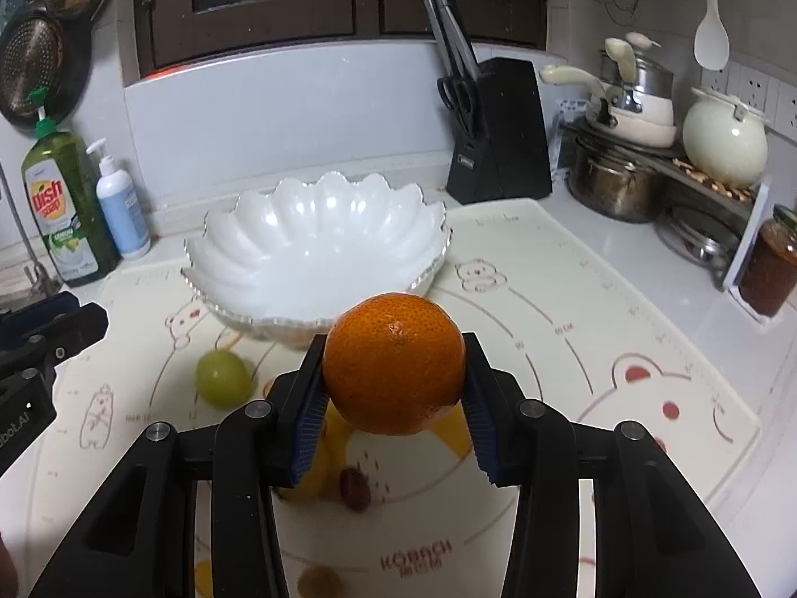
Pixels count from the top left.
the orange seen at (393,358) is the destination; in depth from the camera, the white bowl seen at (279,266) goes closer
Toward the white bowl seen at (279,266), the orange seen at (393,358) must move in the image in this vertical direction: up.
